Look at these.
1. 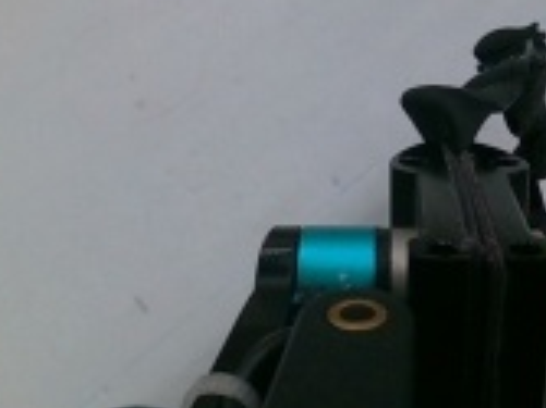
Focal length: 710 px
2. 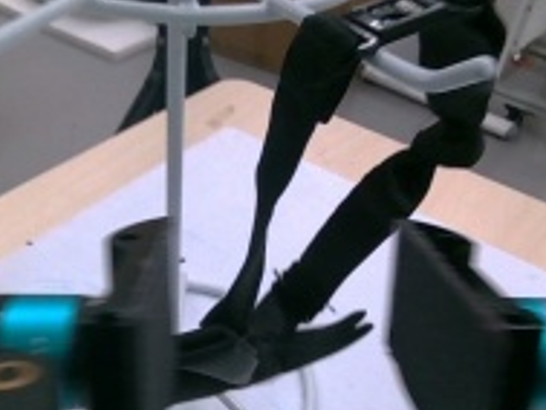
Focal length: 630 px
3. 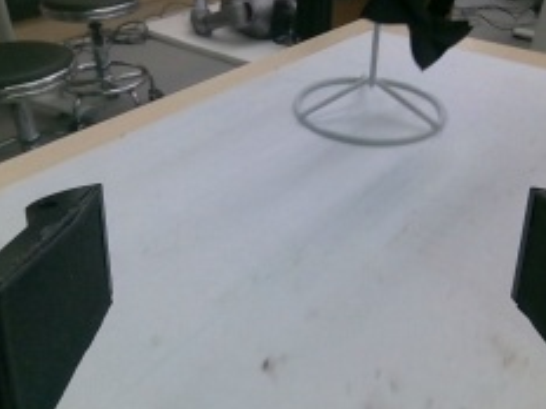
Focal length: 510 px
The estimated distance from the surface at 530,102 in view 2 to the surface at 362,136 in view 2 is 157.7 centimetres.
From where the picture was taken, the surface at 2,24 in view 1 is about 26.6 centimetres away.
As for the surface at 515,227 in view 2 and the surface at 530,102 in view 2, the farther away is the surface at 530,102 in view 2.
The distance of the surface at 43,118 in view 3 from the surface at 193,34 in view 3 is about 103.2 centimetres.
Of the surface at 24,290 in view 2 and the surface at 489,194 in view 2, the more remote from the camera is the surface at 489,194 in view 2.
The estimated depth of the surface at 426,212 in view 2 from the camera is 46.2 centimetres.
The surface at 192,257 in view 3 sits 30.7 centimetres from the camera.
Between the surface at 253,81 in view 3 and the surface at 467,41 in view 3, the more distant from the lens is the surface at 467,41 in view 3.
